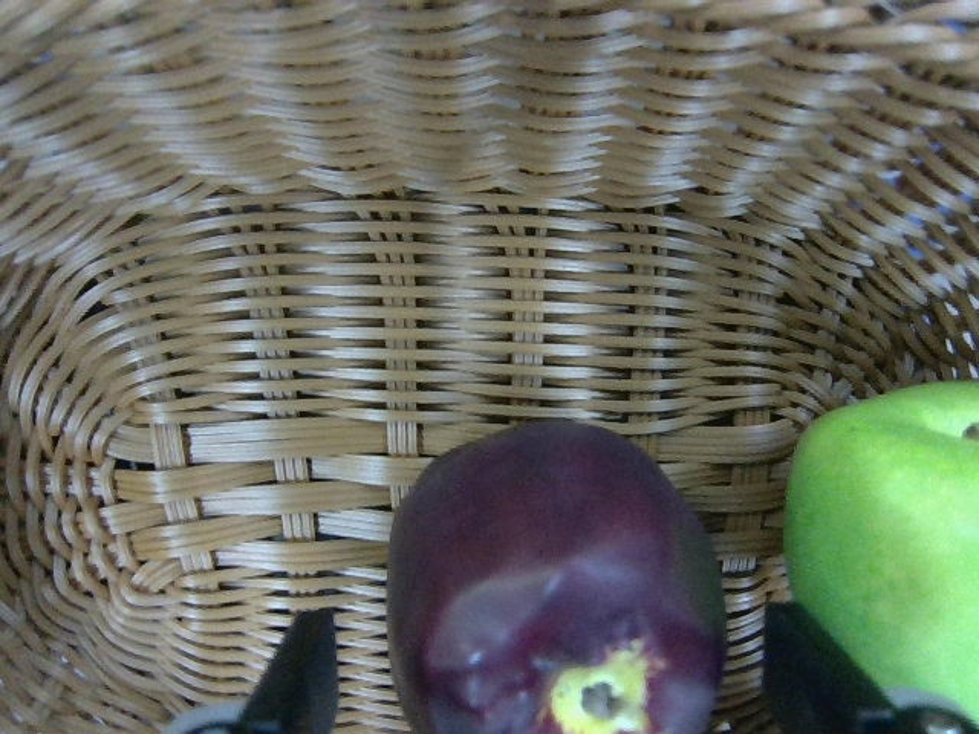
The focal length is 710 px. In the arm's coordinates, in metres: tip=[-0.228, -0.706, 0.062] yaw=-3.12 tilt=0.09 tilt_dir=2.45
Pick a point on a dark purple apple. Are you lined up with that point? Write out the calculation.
Dark purple apple: at (551, 581)
Where the gripper would land: (546, 627)
Gap right in the image ~ -0.002 m
Gap up in the image ~ 0.024 m
Image right, in the arm's axes = (cos(yaw), sin(yaw)) = (cos(-3.12), sin(-3.12)) = (-1.000, -0.022)
Image up, in the arm's axes = (-sin(yaw), cos(yaw)) = (0.022, -1.000)
Move = gap right * image right + gap up * image up = -0.002 * (-1.000, -0.022) + 0.024 * (0.022, -1.000) = (0.003, -0.024) m
Goal = tip + move = (-0.228, -0.706) + (0.003, -0.024) = (-0.225, -0.730) m
Length of the move = sqrt(0.003**2 + (-0.024)**2) = 0.024 m
Lined up (within 0.02 m)? 0.024 >= 0.02, so no
